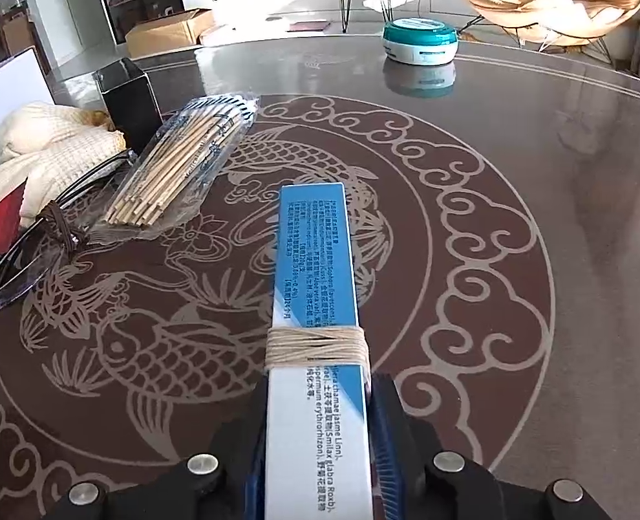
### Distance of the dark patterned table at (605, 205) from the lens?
Roughly 17.3 centimeters.

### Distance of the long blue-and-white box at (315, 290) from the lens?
Roughly 10.1 centimeters.

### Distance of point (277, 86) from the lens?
Roughly 30.8 centimeters.

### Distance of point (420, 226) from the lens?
Roughly 17.3 centimeters.

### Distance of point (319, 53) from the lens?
Roughly 36.5 centimeters.

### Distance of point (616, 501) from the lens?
Roughly 8.1 centimeters.

